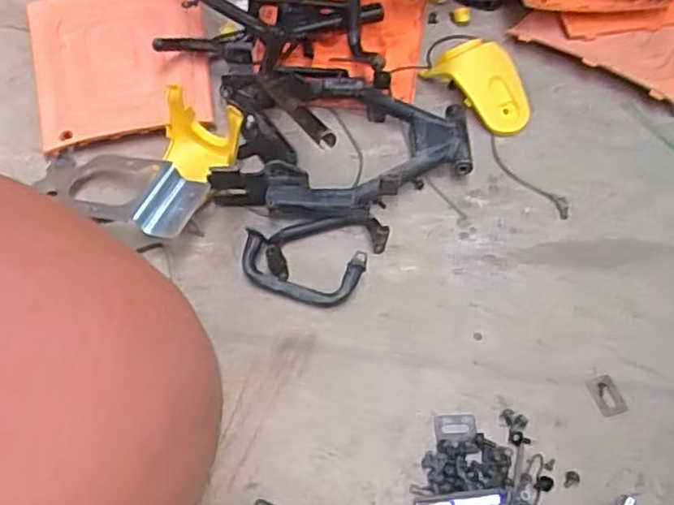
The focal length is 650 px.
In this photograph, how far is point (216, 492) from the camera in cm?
63.7

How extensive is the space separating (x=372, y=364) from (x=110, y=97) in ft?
1.797

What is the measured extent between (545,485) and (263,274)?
38.1cm

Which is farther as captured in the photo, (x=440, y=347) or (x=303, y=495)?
(x=440, y=347)

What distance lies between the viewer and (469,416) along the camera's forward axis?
688 mm

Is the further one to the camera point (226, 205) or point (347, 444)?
point (226, 205)

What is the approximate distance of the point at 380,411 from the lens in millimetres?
690

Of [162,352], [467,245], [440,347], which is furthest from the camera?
[467,245]

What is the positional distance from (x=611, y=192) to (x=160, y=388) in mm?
820

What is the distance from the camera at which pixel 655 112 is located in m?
0.941

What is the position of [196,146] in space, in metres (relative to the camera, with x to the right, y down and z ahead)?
(-0.192, -0.145, 0.883)

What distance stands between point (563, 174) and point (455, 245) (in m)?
0.206

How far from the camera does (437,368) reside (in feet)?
2.367

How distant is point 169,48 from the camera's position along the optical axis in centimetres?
94.6

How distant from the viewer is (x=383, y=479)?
0.649 meters

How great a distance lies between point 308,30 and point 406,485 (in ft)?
2.185

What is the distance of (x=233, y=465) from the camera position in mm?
663

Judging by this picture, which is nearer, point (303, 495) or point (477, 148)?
point (303, 495)

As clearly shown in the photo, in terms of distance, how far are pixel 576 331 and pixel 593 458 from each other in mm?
150

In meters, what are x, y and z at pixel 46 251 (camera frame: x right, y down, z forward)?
(-0.077, 0.000, 0.171)

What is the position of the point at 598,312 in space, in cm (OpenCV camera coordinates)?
(30.9, 7.1, 76.3)

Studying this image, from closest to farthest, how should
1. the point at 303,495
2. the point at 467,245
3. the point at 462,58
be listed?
the point at 303,495, the point at 467,245, the point at 462,58

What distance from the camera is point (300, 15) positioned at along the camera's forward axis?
38.79 inches
